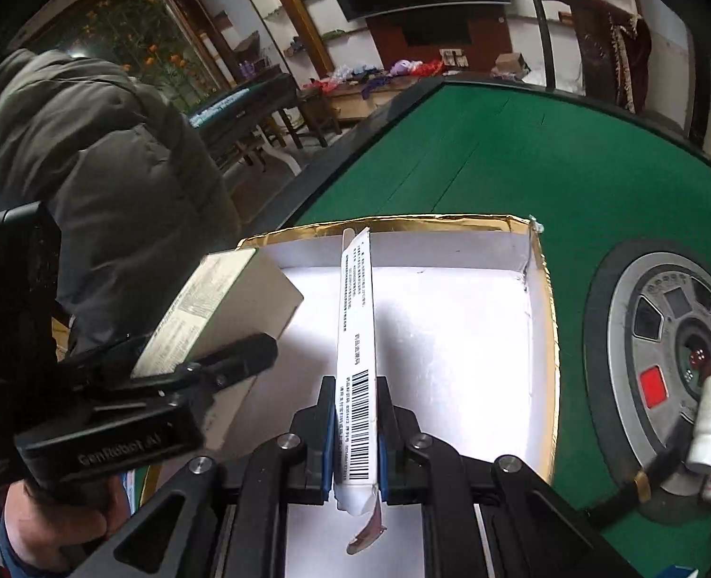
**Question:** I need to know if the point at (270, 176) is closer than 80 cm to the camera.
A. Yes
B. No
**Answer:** B

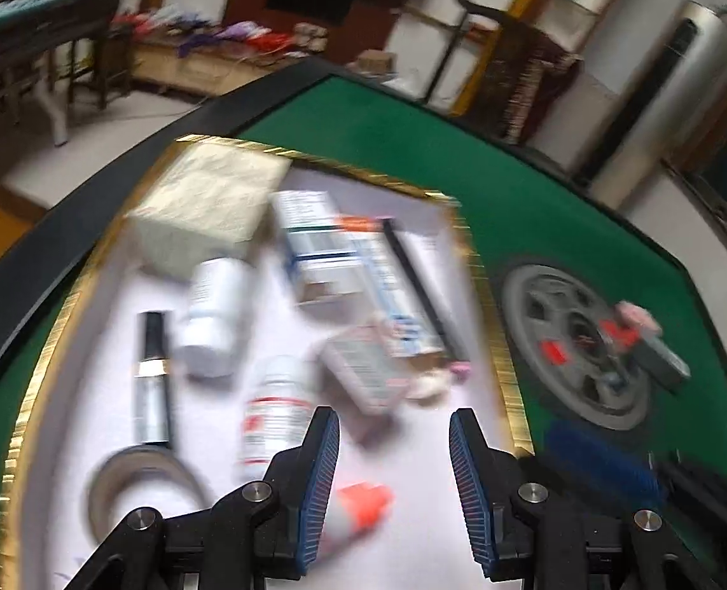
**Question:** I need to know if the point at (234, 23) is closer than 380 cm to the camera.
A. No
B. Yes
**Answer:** B

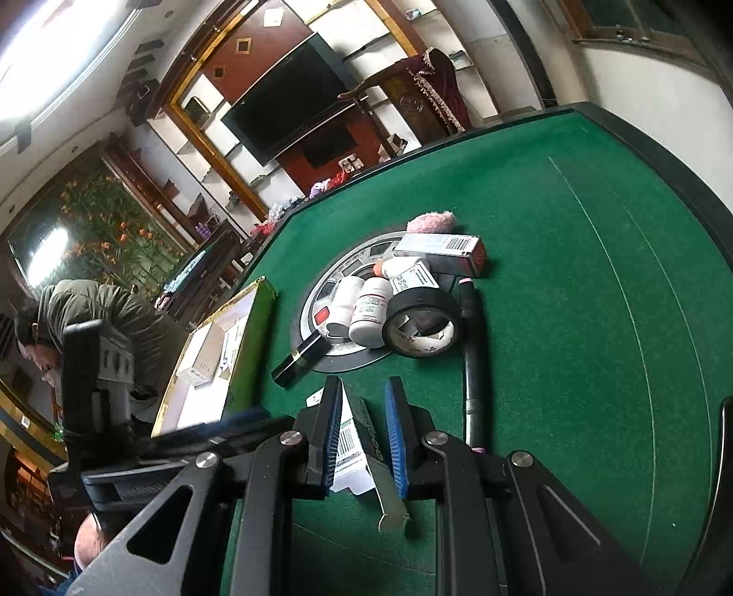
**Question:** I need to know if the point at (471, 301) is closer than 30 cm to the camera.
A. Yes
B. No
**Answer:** A

